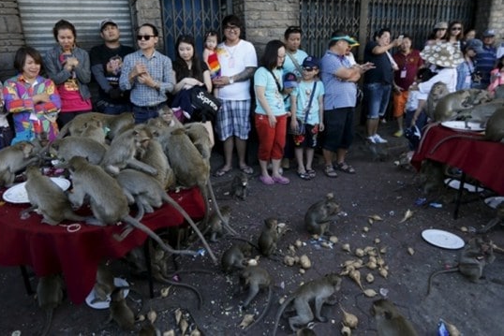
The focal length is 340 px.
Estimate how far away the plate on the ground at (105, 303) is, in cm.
289.6
